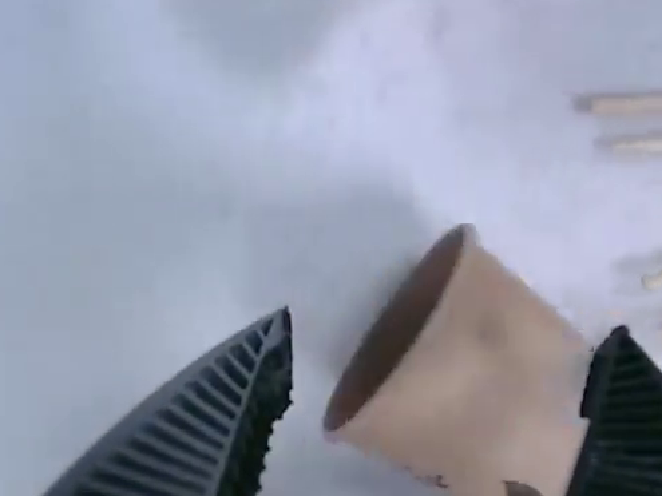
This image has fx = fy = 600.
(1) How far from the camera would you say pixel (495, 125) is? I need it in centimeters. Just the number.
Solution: 19.4
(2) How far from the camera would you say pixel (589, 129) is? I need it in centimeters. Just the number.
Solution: 18.9
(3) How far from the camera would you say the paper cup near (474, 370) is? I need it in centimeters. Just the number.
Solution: 14.8
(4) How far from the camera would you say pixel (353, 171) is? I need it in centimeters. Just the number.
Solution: 20.8
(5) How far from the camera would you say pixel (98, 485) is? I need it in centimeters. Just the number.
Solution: 8.5
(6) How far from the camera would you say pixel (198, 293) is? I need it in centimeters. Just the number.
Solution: 22.7
